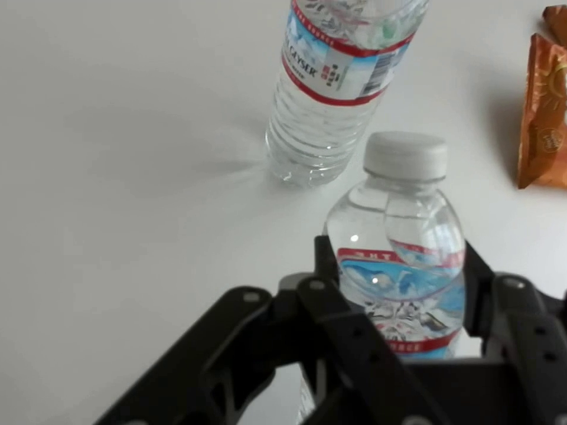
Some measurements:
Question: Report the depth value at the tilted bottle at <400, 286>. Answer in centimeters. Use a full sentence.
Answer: The camera's distance to the tilted bottle at <400, 286> comes out to 14.0 cm.

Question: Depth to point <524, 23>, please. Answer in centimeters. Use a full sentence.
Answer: Seen from the camera, point <524, 23> lies at a depth of 44.0 cm.

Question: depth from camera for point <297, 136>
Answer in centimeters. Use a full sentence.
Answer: From the lens, point <297, 136> is about 26.4 cm away.

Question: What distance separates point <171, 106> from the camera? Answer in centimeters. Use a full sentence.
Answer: The camera is separated from point <171, 106> by 33.3 cm.

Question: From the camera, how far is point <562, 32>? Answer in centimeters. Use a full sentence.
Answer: From where the picture was taken, point <562, 32> is about 42.3 cm away.

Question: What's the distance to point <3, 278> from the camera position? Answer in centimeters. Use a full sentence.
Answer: The camera's distance to point <3, 278> comes out to 26.4 cm.

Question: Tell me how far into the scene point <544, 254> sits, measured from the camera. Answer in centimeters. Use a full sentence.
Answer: The z-distance from the camera to point <544, 254> is 32.1 cm.

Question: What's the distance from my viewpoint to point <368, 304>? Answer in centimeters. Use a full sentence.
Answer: Judging by eye, point <368, 304> is 14.0 cm from the camera.

